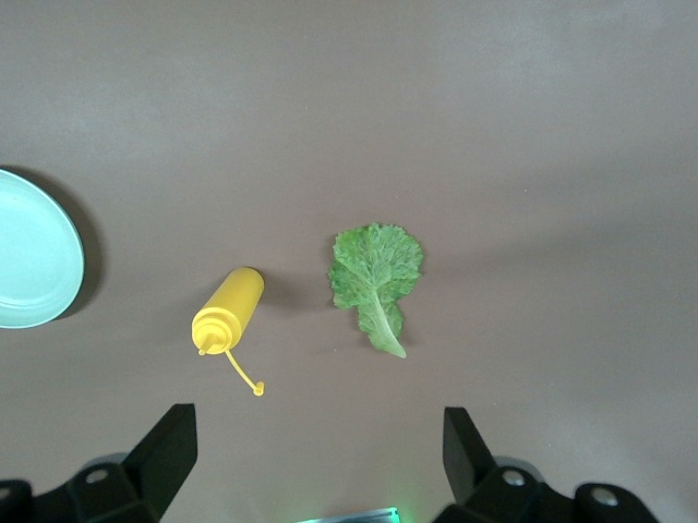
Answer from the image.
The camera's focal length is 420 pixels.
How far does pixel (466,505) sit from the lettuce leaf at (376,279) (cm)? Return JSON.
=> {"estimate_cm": 42.3}
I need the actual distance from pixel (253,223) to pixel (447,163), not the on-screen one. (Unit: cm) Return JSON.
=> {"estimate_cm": 24.2}
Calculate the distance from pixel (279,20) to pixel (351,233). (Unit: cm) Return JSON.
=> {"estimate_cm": 24.6}
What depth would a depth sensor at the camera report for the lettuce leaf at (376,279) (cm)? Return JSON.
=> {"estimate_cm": 51.4}
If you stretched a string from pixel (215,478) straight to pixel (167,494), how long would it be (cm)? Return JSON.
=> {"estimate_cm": 57.9}
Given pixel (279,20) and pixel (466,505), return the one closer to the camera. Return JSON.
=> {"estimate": "pixel (466,505)"}
